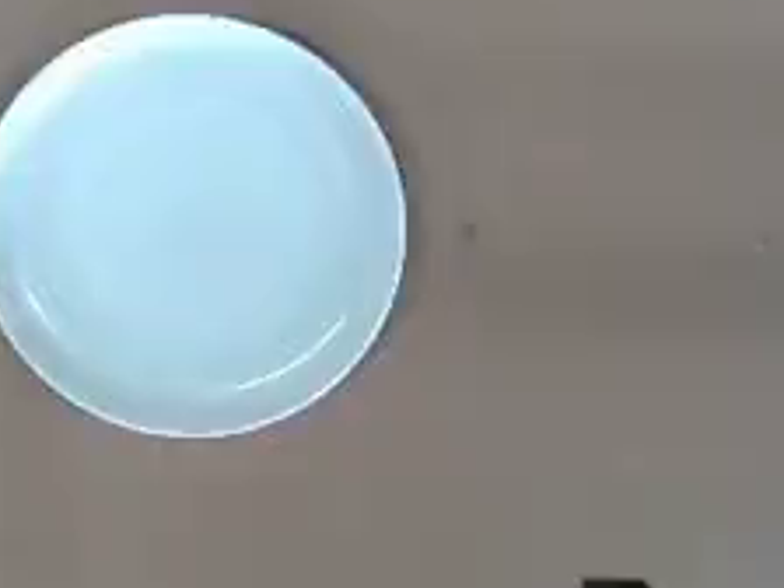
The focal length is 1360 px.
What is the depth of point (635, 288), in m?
0.601
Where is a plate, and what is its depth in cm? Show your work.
Position in the image: (194, 201)
Edges: (189, 15), (189, 435)
Span in the image = 435 - 15 = 420 px
Actual span ~ 18.5 cm
Distance from the camera = focal length * actual span / span in the image = 1360 * 18.5 / 420 = 59.9 cm
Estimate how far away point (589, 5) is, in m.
0.581
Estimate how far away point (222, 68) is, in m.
0.575
